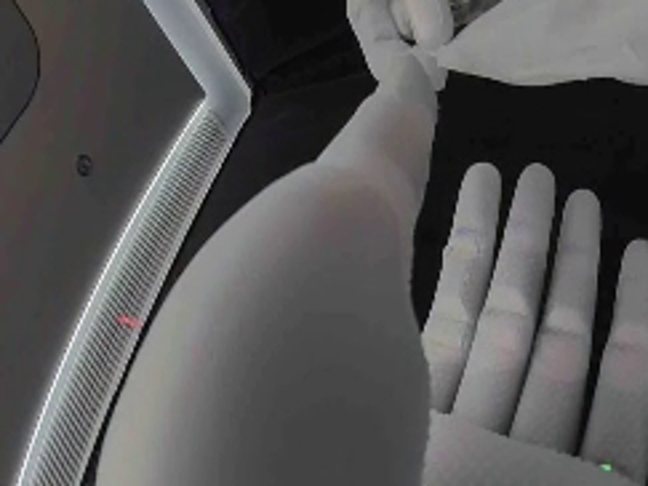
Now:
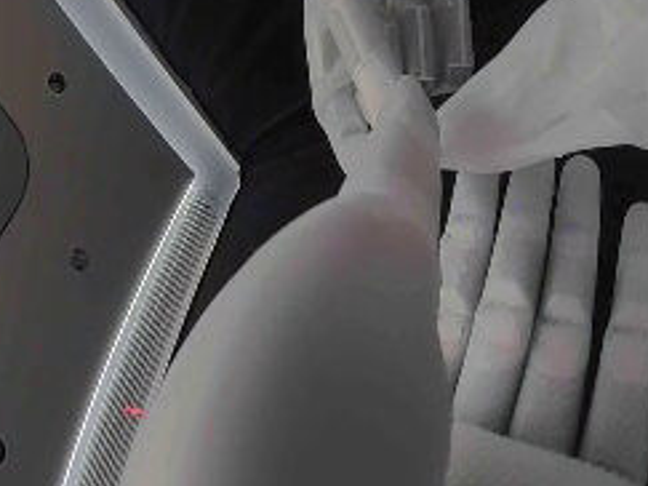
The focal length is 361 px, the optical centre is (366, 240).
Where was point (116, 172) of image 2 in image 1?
[127, 82]
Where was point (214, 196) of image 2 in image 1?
[224, 119]
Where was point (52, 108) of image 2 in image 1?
[67, 10]
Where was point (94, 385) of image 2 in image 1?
[89, 292]
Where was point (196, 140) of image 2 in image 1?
[210, 60]
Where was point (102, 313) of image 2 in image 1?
[103, 221]
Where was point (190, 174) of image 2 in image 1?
[201, 94]
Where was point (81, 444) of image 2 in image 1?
[72, 349]
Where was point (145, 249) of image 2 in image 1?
[150, 162]
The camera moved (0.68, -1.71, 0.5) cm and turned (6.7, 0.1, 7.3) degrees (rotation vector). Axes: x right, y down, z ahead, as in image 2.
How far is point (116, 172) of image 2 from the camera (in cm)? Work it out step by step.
In image 1: (127, 82)
Lens distortion: too large to triangulate
Depth ≈ 122.2 cm
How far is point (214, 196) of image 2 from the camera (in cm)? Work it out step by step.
In image 1: (224, 119)
Lens distortion: too large to triangulate
Depth ≈ 160.4 cm
